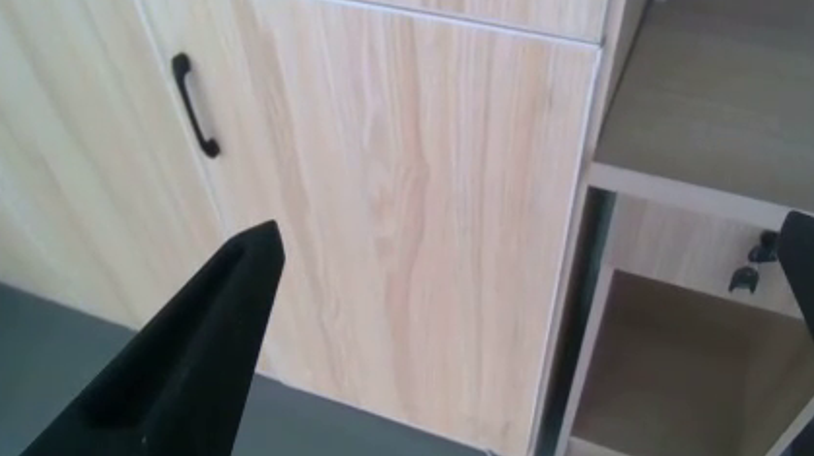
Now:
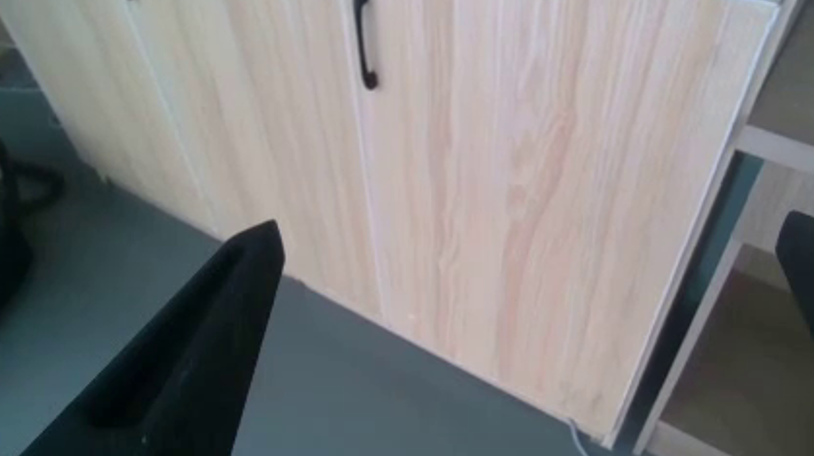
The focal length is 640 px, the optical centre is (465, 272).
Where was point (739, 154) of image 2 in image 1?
[592, 189]
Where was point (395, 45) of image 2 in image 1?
[228, 111]
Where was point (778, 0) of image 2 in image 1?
[599, 43]
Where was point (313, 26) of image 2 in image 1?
[138, 97]
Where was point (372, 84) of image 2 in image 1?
[212, 151]
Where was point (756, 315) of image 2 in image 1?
[650, 312]
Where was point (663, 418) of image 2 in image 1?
[574, 433]
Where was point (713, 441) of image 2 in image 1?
[625, 447]
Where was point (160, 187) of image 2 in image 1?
[12, 270]
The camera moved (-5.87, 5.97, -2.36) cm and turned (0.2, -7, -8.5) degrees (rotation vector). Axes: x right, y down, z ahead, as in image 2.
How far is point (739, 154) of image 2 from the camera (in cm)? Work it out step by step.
In image 1: (592, 189)
Lens distortion: small
Without the rotation = (592, 189) rotated by (-0.2, 7, 8.5) degrees = (687, 215)
Parallax in y = 215 - 154 = 61 px
Pixels from centre = 215 - 272 = -57 px
Depth = (focal length * move down - pixels from centre * move ahead) / parallax = (640 * 5.97 - (-57) * (-2.36)) / 61 = (3820.8 - 134.52) / 61 = 3686.28 / 61 = 60.4 cm
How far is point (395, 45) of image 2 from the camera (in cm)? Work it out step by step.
In image 1: (228, 111)
Lens distortion: small
Without the rotation = (228, 111) rotated by (-0.2, 7, 8.5) degrees = (338, 92)
Parallax in x = 338 - 395 = -57 px
Pixels from centre = 338 - 465 = -127 px
Depth = (focal length * move right - pixels from centre * move ahead) / parallax = (640 * (-5.87) - (-127) * (-2.36)) / (-57) = (-3756.8 - 299.72) / (-57) = -4056.52 / (-57) = 71.2 cm
